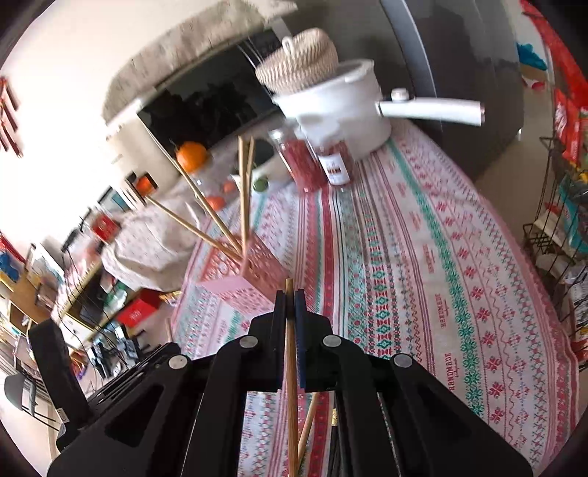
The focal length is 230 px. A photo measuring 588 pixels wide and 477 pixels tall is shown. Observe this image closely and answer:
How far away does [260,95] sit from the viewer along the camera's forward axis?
21.65 inches

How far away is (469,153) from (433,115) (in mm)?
367

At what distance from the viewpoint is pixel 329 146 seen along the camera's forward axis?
34.0cm

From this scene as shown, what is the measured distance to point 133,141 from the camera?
1.801 feet

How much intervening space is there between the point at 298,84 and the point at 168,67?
374 millimetres

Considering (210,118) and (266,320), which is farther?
(210,118)

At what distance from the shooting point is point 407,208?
313mm

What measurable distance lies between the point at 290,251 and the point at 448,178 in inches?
11.87

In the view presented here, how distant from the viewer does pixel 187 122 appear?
523 millimetres

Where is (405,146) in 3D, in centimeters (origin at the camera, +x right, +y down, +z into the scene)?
(24.4, -20.3, 40.5)

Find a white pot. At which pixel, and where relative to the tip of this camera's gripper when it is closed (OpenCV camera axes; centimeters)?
[338,110], offset (8.7, -27.7, 22.6)

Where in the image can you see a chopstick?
[290, 367]

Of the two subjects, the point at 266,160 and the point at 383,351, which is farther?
the point at 266,160

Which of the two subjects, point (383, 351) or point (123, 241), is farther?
point (123, 241)

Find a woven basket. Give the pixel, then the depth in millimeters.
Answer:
[298,59], 294 millimeters

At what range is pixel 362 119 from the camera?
1.216 ft

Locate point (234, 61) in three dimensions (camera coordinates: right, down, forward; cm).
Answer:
(-15.2, -49.3, 45.6)

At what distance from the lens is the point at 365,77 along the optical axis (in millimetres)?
315

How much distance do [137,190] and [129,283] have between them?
1.286ft

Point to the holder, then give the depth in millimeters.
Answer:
[243, 279], 246 millimeters

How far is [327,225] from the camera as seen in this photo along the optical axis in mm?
373

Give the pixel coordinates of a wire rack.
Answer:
(551,220)
